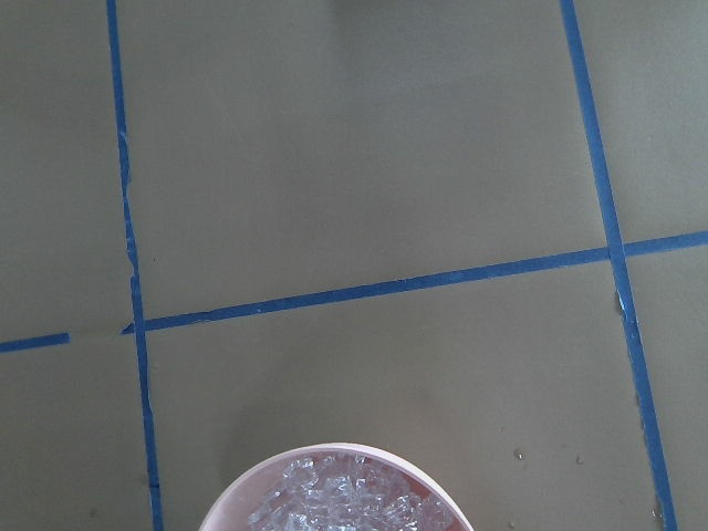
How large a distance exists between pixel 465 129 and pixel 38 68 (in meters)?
0.420

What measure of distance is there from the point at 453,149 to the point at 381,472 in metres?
0.257

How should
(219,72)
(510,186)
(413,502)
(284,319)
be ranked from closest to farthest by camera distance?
(413,502)
(510,186)
(284,319)
(219,72)

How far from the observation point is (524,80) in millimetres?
413

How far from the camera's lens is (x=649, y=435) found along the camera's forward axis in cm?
37.7

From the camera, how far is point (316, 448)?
322 mm

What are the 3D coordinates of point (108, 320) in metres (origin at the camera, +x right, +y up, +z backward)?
(-0.225, -0.052, -0.467)

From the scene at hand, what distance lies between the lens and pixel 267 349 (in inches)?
17.22

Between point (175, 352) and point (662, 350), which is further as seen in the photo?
point (175, 352)

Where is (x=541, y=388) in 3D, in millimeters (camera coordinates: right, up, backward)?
(143, -96, -394)

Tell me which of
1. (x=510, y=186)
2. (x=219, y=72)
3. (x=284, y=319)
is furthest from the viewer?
(x=219, y=72)

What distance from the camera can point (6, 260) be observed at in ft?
1.617

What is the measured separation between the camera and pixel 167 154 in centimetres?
46.9

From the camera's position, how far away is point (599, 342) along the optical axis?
0.389 meters

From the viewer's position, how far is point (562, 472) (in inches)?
15.20

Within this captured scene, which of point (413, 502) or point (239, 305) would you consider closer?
point (413, 502)

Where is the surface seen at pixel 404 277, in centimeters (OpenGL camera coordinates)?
(4.0, -1.1, -42.0)

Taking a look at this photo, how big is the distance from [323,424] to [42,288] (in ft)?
0.975

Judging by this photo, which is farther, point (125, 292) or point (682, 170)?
point (125, 292)

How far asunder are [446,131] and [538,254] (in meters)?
0.125

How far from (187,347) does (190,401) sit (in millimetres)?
46

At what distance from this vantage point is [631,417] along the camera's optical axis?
0.380 meters

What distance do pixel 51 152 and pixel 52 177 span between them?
0.083 ft
